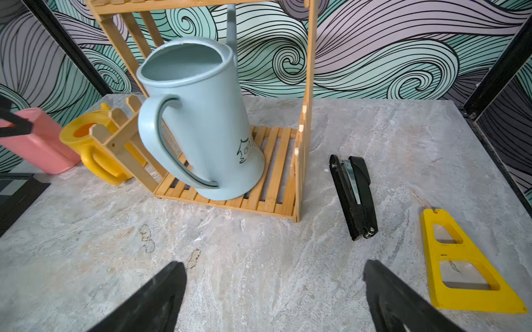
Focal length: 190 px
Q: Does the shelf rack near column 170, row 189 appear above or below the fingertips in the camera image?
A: above
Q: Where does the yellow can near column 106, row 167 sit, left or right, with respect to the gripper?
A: left
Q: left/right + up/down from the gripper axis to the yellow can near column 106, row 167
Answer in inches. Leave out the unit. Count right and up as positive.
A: (-12.7, -3.2)
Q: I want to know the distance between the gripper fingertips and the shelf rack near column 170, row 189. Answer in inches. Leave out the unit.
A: 13.5
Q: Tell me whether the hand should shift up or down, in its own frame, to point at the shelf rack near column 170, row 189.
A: down
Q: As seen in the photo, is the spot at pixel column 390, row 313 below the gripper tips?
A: yes
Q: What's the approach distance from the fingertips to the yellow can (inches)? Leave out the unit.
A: 10.1
